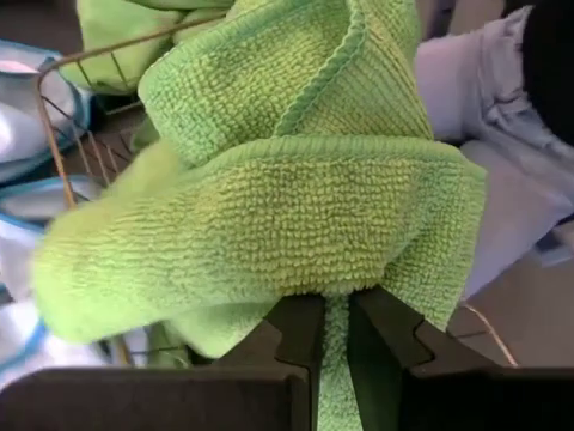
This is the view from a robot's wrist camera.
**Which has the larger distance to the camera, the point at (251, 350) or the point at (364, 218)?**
point at (364, 218)

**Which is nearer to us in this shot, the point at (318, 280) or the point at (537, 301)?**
point at (318, 280)

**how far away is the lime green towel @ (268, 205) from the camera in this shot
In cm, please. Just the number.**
9.1

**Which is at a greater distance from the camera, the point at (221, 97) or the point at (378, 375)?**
point at (221, 97)

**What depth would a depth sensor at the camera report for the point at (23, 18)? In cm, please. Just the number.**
45.3

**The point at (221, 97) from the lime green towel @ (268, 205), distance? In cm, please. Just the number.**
3.6

